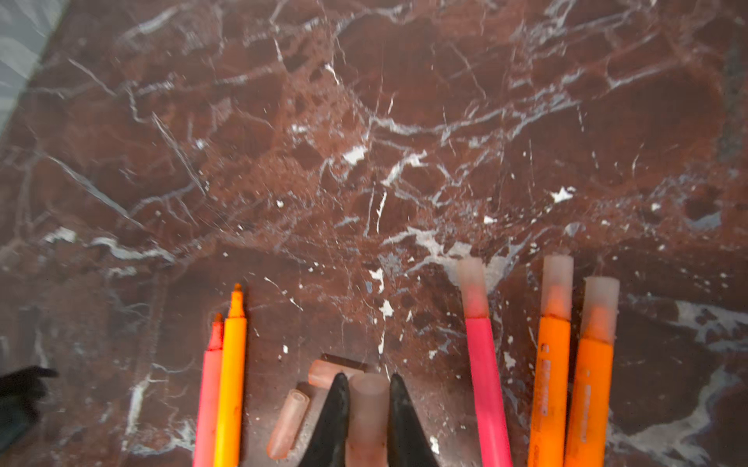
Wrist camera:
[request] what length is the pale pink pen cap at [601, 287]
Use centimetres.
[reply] Around 3.4 cm, longest side.
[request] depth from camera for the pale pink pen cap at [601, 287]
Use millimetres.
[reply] Depth: 153 mm.
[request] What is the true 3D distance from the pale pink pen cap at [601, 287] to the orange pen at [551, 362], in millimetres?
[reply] Roughly 50 mm in a straight line.
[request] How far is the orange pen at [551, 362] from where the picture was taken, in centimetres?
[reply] The depth is 14.8 cm.
